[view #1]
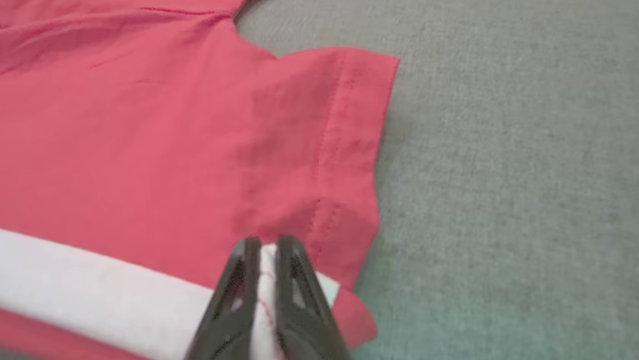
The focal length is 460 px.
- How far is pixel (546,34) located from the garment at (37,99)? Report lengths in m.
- 0.227 m
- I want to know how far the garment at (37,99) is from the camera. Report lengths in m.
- 0.184 m
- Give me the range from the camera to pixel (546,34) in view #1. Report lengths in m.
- 0.224 m
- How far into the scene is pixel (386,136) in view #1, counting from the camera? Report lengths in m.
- 0.187 m
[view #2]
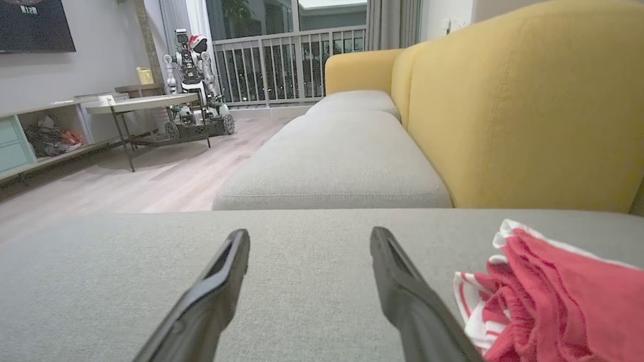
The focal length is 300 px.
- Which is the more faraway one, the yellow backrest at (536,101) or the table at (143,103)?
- the table
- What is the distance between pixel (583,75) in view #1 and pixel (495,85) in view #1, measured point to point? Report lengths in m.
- 0.035 m
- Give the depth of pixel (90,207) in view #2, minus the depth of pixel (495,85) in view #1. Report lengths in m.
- 1.365 m
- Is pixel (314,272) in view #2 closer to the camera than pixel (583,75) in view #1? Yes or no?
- no
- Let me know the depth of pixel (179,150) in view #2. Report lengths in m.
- 2.723 m
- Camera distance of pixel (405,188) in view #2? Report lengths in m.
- 0.671 m
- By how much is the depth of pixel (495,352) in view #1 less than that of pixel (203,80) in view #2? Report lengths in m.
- 2.925 m
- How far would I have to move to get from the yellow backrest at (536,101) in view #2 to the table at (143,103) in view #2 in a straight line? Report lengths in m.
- 2.309 m
